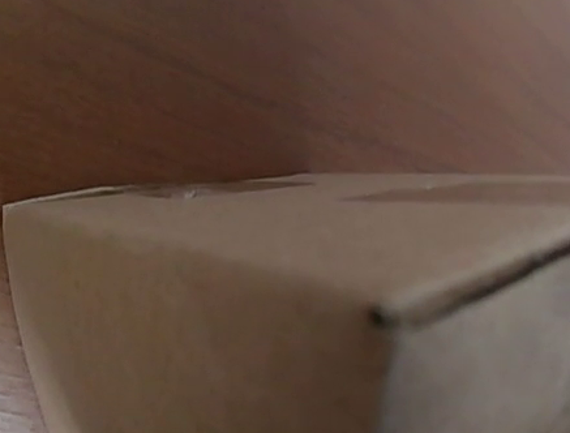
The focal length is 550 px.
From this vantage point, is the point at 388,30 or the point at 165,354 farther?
the point at 388,30

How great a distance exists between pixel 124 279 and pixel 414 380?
0.167ft

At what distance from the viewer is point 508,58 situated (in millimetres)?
334

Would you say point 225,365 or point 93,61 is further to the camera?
point 93,61

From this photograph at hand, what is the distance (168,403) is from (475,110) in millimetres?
285

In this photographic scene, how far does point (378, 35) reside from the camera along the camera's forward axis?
260 mm

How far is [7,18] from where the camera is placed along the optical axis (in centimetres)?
15.8

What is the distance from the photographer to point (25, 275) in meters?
0.142

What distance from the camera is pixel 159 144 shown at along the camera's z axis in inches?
7.76

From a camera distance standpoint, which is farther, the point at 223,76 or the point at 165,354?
the point at 223,76

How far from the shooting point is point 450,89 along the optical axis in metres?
0.296

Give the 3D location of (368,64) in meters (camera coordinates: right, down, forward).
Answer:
(0.039, -0.073, 0.257)

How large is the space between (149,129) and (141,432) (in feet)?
0.426

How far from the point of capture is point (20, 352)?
0.169 meters

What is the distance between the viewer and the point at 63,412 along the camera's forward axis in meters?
0.132

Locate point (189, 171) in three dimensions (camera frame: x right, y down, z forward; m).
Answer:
(-0.036, -0.017, 0.205)

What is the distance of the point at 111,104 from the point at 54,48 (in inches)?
1.17
